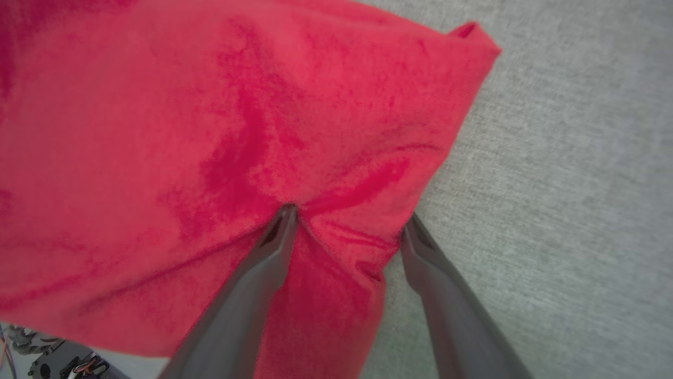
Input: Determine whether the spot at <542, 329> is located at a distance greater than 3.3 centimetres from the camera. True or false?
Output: true
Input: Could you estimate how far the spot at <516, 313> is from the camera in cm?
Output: About 8.1 centimetres.
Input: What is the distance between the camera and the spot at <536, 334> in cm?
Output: I'd estimate 8.0 centimetres.
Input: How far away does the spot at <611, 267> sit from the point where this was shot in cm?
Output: The depth is 7.8 centimetres.
